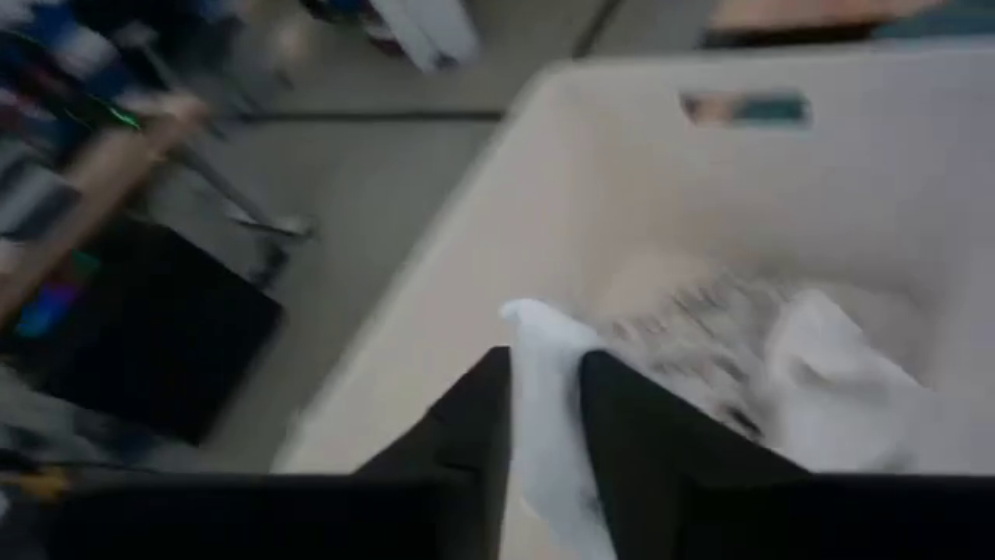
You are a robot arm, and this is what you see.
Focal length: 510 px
**Question:** I need the offset from my fingertips to the white garment at x=543, y=408 along my own left/right, up/down and forward/back axes. Answer in centimetres. Reply in plain English.
**Answer:** 0.1 cm to the left, 0.8 cm down and 0.1 cm back to reach the white garment at x=543, y=408.

